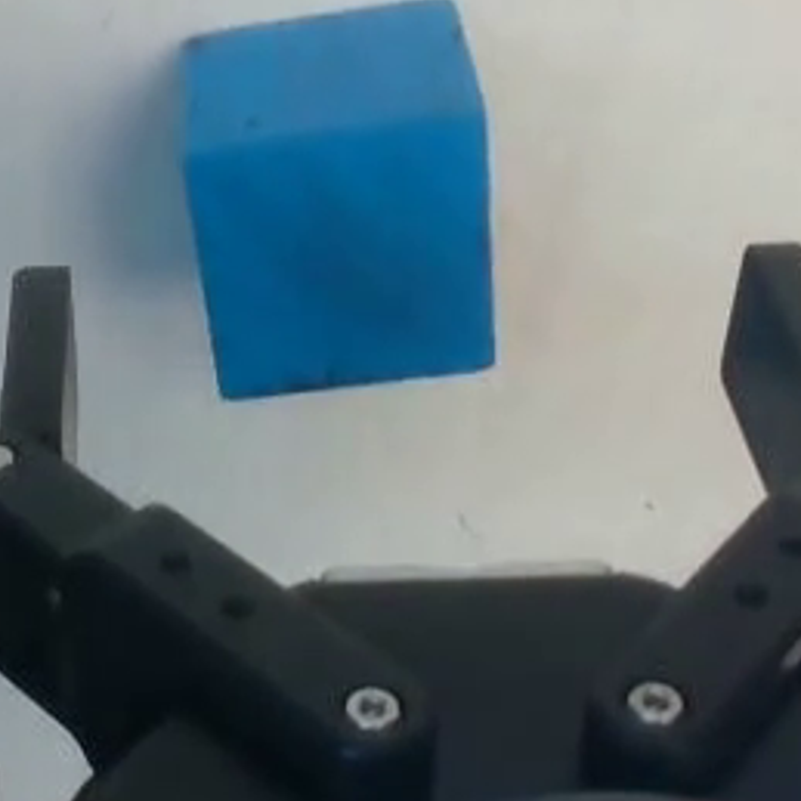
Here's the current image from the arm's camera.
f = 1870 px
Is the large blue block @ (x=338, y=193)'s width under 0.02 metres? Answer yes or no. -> No.
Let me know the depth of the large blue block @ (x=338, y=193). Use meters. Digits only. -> 0.310
